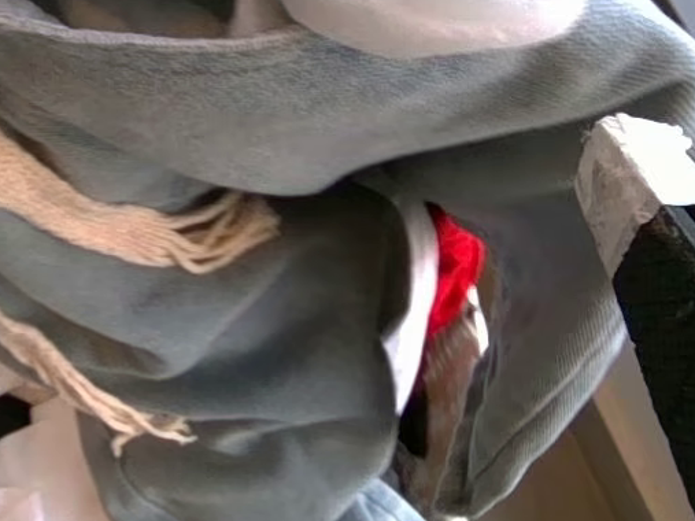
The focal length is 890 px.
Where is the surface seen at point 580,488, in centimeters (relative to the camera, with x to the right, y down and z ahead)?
(22.0, 21.8, 93.1)

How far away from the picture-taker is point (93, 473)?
0.460 metres

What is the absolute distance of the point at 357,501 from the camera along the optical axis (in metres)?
0.504

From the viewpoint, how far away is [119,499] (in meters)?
0.452

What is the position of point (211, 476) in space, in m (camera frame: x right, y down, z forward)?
(-0.070, 0.108, 0.453)

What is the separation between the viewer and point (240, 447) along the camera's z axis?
0.442 meters

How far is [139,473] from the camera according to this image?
455 mm

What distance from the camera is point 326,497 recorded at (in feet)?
1.587

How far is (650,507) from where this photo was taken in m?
0.849

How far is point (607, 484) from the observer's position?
0.906 meters

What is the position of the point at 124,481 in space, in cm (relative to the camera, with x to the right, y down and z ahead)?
(-11.5, 11.3, 45.6)

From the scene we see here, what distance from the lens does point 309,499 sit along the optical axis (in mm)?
480
